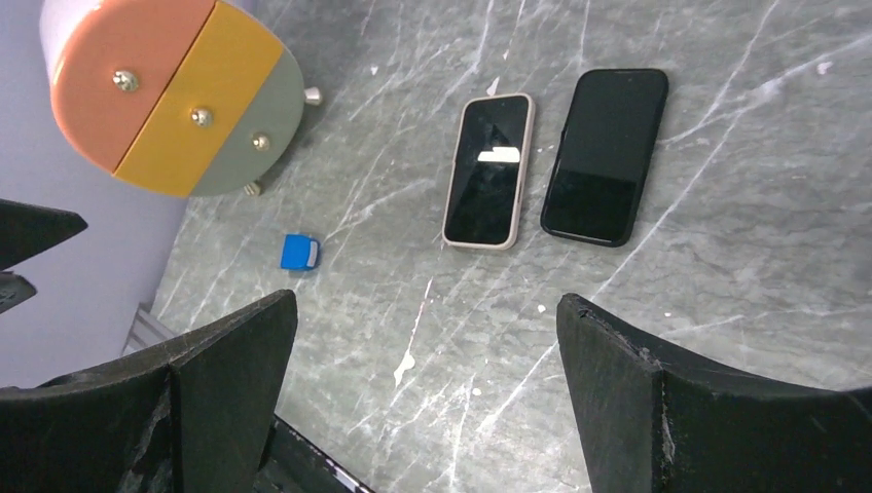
Q1. What distance lies between the case at (x=478, y=241) and the tips of the gripper? No need to be exact.
A1. 0.27 m

Q2. Forward gap along the gripper's axis between gripper tips and the bare phone at (x=605, y=154)? No need to be exact.
A2. 0.21 m

Q3. can u tell if the bare phone at (x=605, y=154) is left or right of gripper
A3. Right

